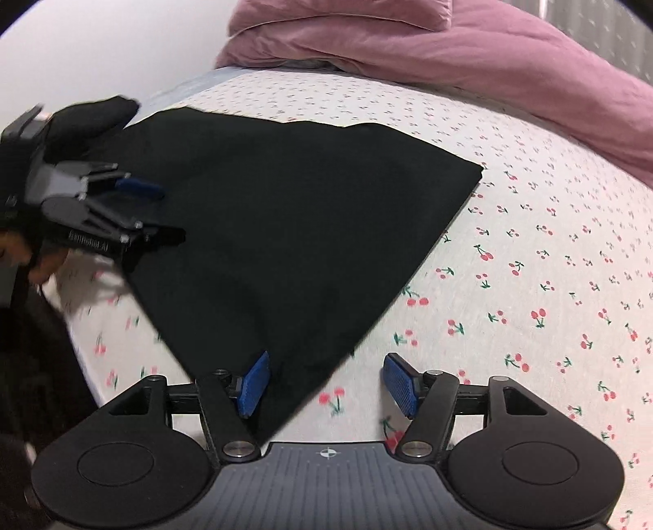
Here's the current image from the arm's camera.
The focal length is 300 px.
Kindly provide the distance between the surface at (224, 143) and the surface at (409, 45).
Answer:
The real-world distance between the surface at (224, 143) and the surface at (409, 45) is approximately 45.0 centimeters.
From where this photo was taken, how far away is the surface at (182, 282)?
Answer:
The range from the camera to the surface at (182, 282) is 20.3 centimeters.
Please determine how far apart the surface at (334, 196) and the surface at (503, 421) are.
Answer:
Measured point to point, the surface at (334, 196) and the surface at (503, 421) are 22.6 centimeters apart.
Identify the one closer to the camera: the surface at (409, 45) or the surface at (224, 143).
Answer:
Measured from the camera, the closer of the surface at (409, 45) and the surface at (224, 143) is the surface at (224, 143).
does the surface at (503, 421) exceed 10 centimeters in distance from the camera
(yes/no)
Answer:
no
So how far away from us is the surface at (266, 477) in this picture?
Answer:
The estimated depth of the surface at (266, 477) from the camera is 4.7 centimeters.
